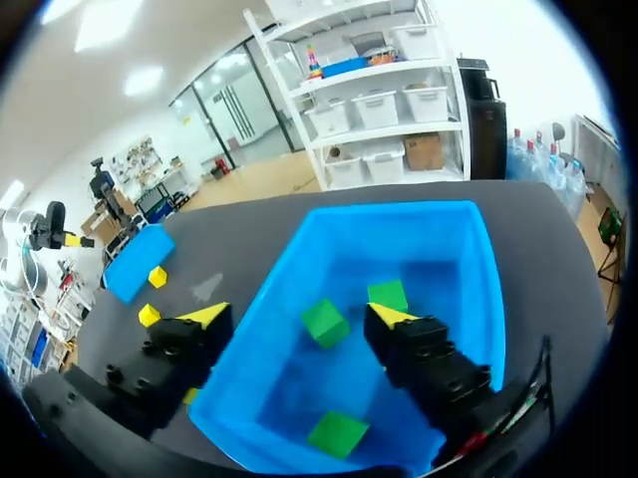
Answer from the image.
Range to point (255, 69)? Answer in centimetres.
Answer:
Approximately 248.6cm.
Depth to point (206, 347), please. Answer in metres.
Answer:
0.078m.
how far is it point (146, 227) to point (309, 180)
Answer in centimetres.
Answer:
Straight line: 190.5cm.
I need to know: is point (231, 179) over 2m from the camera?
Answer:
Yes
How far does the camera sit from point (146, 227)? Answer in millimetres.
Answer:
I'd estimate 524mm.
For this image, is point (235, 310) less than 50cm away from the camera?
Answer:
Yes
